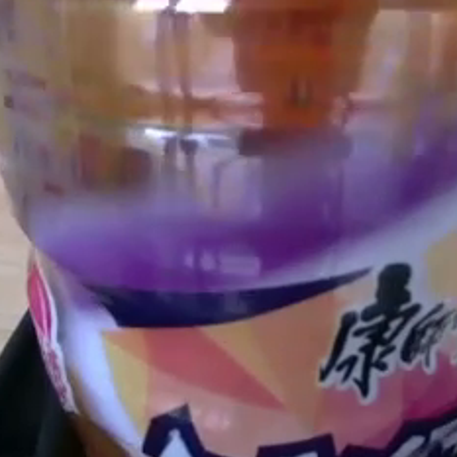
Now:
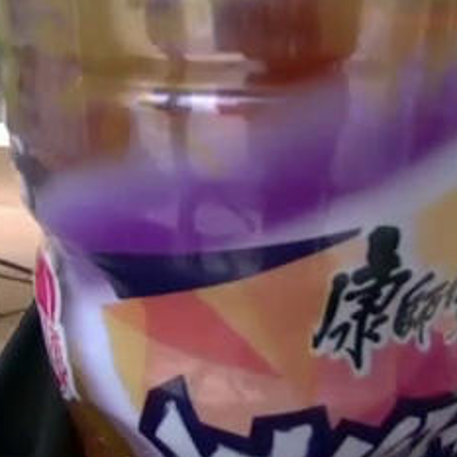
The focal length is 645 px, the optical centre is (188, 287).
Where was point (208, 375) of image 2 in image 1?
moved
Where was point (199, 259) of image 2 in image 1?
moved
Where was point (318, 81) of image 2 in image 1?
moved
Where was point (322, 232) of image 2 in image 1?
moved
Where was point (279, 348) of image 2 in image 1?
moved
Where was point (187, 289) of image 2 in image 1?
moved
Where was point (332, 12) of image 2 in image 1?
moved
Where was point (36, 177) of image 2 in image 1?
on the gripper
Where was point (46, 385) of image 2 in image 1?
on the gripper
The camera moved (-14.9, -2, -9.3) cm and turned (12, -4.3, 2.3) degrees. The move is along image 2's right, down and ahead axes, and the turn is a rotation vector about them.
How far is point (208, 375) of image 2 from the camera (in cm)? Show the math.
Same point in image 1: it moved, so can't triangulate
Estimated depth ≈ 6.9 cm
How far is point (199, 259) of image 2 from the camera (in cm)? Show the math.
Same point in image 1: it moved, so can't triangulate
Estimated depth ≈ 6.4 cm
